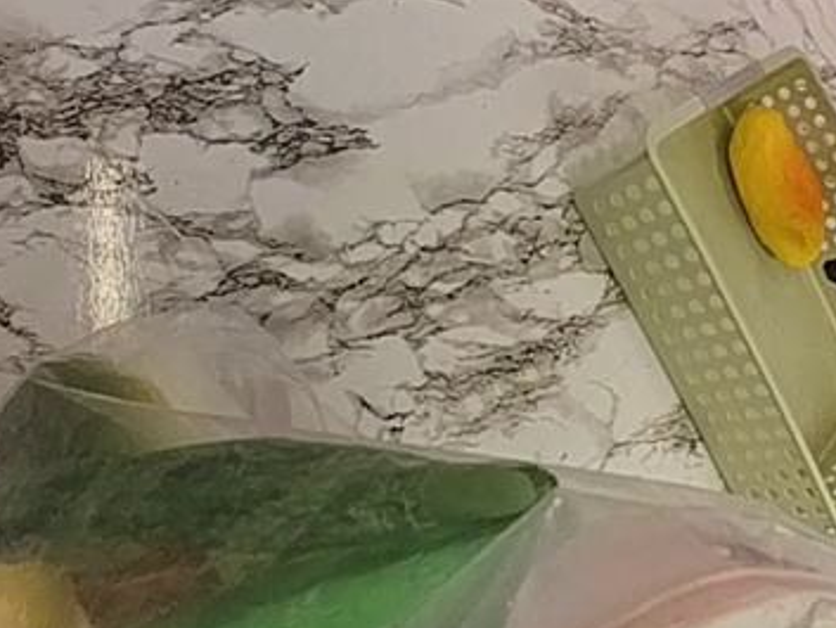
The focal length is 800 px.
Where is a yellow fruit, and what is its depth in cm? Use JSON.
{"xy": [777, 183], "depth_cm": 53.6}
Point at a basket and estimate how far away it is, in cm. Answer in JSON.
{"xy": [815, 396], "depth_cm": 56.8}
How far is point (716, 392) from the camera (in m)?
0.466
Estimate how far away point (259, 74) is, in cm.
39.1
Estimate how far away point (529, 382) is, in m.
0.437
